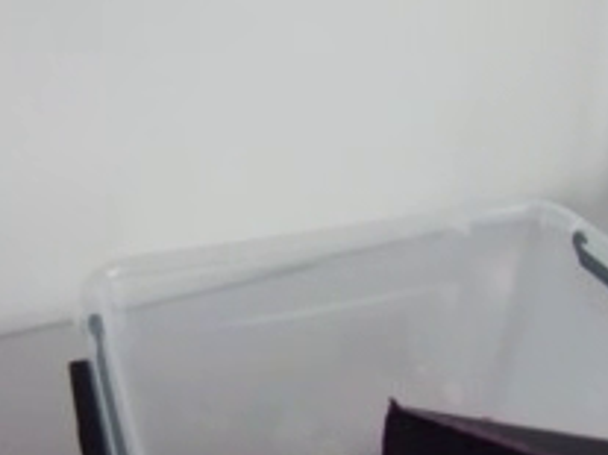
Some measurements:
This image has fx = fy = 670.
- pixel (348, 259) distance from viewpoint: 34.5 centimetres
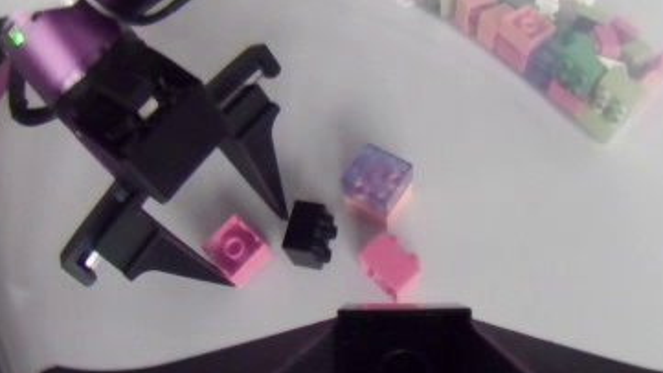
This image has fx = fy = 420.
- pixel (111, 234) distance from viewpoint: 19.1 centimetres
